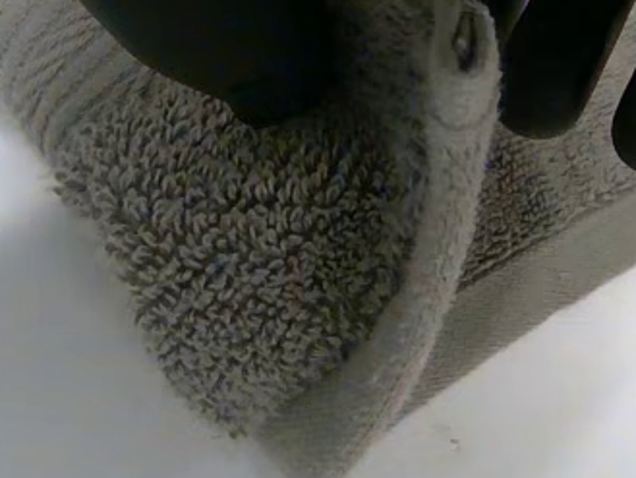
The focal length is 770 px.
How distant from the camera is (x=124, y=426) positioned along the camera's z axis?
0.500ft

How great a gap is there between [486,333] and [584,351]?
3.0cm

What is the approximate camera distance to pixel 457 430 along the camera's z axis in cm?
17.4

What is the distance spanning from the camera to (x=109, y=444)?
15.1cm

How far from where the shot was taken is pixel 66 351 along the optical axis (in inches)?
6.05

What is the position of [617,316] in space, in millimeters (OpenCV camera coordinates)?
(81, 21, 201)

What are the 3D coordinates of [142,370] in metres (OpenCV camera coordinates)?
(-0.033, 0.025, 0.156)

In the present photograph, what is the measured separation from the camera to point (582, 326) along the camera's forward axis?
0.196 m

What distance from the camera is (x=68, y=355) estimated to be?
0.503 feet

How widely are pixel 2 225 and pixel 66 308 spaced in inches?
0.81

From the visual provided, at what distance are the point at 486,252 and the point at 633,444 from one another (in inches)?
2.39

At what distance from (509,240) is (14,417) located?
0.117 m

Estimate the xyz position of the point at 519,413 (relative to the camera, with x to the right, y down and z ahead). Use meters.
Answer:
(0.048, 0.041, 0.181)

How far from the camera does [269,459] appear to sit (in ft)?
0.520

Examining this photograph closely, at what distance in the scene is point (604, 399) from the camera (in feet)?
0.625

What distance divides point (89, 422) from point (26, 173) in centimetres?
5.1

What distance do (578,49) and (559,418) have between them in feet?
0.328

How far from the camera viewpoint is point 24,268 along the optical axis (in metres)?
0.156
